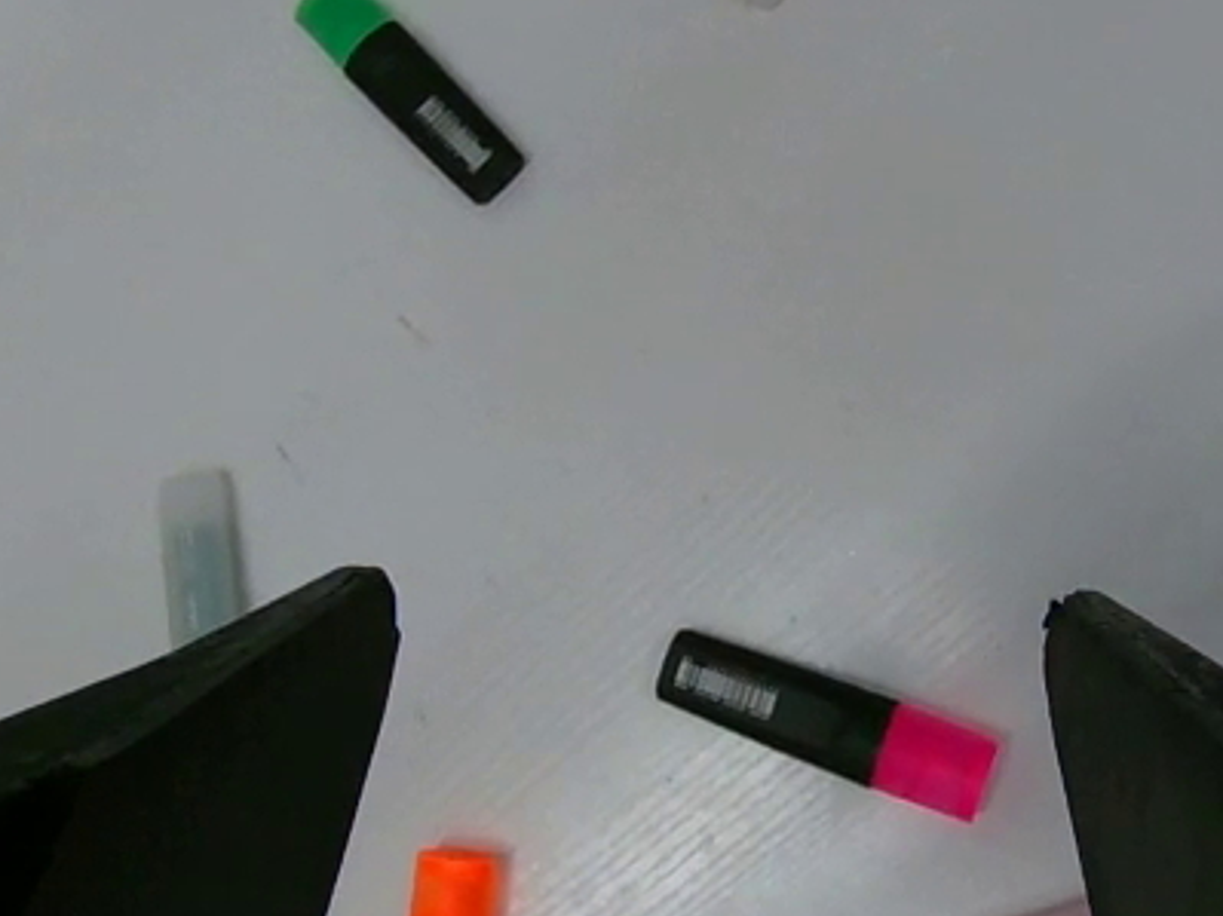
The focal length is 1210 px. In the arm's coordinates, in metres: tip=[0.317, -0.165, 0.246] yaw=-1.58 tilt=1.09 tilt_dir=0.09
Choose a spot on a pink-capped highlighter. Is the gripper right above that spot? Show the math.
Pink-capped highlighter: pixel (893, 749)
Spot straight below the gripper: (884, 669)
Offset right in the picture ≈ 0.003 m
Offset up in the picture ≈ -0.023 m
Picture right, in the arm's axes = (cos(yaw), sin(yaw)) = (cos(-1.58), sin(-1.58)) = (-0.009, -1.000)
Picture up, in the arm's axes = (-sin(yaw), cos(yaw)) = (1.000, -0.009)
Move = offset right × picture right + offset up × picture up = 0.003 × (-0.009, -1.000) + (-0.023) × (1.000, -0.009) = (-0.023, -0.003) m
Goal = tip + move = (0.317, -0.165) + (-0.023, -0.003) = (0.294, -0.168) m
Length of the move = √((-0.023)² + (-0.003)²) = 0.023 m
Lined up (within 0.02 m)? 0.023 ≥ 0.02, so no
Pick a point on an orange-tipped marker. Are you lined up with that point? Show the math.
Orange-tipped marker: pixel (458, 880)
Spot straight below the gripper: (884, 669)
Offset right in the picture ≈ -0.132 m
Offset up in the picture ≈ -0.065 m
Picture right, in the arm's axes = (cos(yaw), sin(yaw)) = (cos(-1.58), sin(-1.58)) = (-0.009, -1.000)
Picture up, in the arm's axes = (-sin(yaw), cos(yaw)) = (1.000, -0.009)
Move = offset right × picture right + offset up × picture up = -0.132 × (-0.009, -1.000) + (-0.065) × (1.000, -0.009) = (-0.064, 0.133) m
Goal = tip + move = (0.317, -0.165) + (-0.064, 0.133) = (0.253, -0.032) m
Length of the move = √((-0.064)² + 0.133²) = 0.148 m
Lined up (within 0.02 m)? 0.148 ≥ 0.02, so no
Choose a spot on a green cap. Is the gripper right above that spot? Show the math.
Green cap: pixel (341, 13)
Spot straight below the gripper: (884, 669)
Offset right in the picture ≈ -0.190 m
Offset up in the picture ≈ 0.232 m
Picture right, in the arm's axes = (cos(yaw), sin(yaw)) = (cos(-1.58), sin(-1.58)) = (-0.009, -1.000)
Picture up, in the arm's axes = (-sin(yaw), cos(yaw)) = (1.000, -0.009)
Move = offset right × picture right + offset up × picture up = -0.190 × (-0.009, -1.000) + 0.232 × (1.000, -0.009) = (0.234, 0.188) m
Goal = tip + move = (0.317, -0.165) + (0.234, 0.188) = (0.551, 0.023) m
Length of the move = √(0.234² + 0.188²) = 0.300 m
Lined up (within 0.02 m)? 0.300 ≥ 0.02, so no
